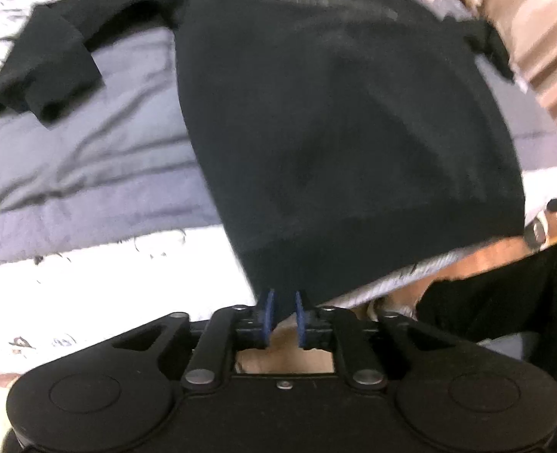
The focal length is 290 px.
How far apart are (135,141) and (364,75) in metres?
0.253

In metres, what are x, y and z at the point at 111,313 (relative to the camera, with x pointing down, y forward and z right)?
(0.073, 0.202, -0.140)

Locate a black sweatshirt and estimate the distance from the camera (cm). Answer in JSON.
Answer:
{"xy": [335, 126], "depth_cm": 26.2}

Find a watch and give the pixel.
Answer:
(538,233)

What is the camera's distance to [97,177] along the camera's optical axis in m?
0.216

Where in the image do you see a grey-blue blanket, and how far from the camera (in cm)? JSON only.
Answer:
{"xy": [85, 156], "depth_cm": 20.9}

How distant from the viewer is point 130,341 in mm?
78

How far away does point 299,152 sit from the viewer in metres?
0.249

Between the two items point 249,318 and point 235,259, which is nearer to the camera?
point 249,318

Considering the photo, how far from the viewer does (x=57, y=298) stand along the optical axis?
19.2 cm

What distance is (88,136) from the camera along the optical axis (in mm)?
211

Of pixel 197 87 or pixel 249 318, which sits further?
pixel 197 87

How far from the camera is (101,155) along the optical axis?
21.6 cm

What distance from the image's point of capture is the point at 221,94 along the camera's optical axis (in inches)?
9.73

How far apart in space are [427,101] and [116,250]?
0.382 m

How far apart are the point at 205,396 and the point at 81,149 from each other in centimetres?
24.6

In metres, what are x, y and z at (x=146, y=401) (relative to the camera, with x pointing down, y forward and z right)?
(0.037, 0.048, -0.028)

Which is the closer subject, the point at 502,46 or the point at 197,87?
the point at 197,87

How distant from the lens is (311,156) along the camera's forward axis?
25.2 cm

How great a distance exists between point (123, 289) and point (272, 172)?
162 mm
